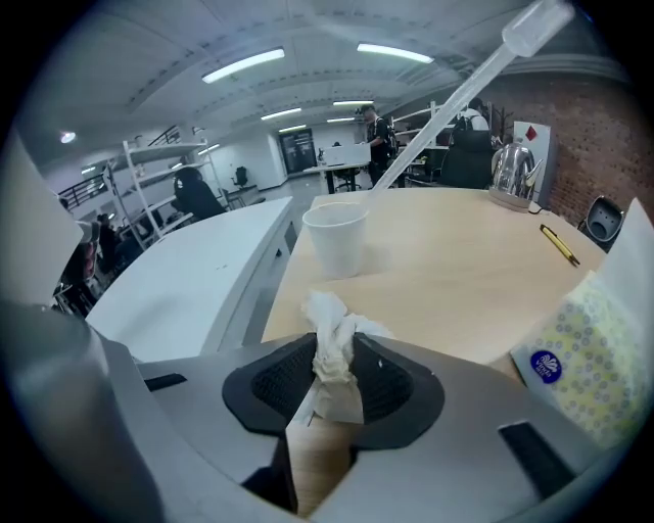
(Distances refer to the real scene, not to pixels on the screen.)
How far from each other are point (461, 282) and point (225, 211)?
1400 millimetres

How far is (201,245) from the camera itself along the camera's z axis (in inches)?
13.22

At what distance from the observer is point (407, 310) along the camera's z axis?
0.135 meters

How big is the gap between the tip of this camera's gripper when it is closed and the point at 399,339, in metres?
0.062

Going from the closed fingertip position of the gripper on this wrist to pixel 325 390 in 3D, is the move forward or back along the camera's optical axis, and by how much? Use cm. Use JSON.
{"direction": "back", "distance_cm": 1.9}

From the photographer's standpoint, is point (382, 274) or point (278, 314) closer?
point (278, 314)

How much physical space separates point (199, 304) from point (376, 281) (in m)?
0.232

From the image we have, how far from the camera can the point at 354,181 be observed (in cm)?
223.3

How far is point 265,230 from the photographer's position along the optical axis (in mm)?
323

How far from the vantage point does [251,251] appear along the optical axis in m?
0.253

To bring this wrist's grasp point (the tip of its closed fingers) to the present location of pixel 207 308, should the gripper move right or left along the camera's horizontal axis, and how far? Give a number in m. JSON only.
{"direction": "left", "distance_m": 0.153}

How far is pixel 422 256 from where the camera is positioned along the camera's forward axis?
192mm

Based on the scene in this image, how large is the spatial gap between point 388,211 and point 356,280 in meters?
0.218

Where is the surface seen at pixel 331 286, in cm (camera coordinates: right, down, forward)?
(-0.3, 2.9, 17.3)

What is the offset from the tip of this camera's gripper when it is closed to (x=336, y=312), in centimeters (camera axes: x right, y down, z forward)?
(0.9, -1.3, 1.0)

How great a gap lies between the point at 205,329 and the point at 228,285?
0.070m

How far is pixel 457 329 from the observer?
0.108 m

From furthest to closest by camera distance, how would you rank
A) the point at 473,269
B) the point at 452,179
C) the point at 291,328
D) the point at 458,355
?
the point at 452,179 → the point at 473,269 → the point at 291,328 → the point at 458,355

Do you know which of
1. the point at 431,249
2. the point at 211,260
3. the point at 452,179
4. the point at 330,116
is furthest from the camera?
the point at 330,116

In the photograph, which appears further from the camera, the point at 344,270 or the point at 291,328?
the point at 344,270

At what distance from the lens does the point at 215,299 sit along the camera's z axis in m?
0.170

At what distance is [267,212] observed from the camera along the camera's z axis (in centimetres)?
43.7

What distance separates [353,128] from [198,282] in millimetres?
6928

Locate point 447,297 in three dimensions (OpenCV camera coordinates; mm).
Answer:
(116, 38, 137)

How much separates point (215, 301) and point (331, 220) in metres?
0.184

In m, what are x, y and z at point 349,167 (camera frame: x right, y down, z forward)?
(0.205, -1.238, 1.847)
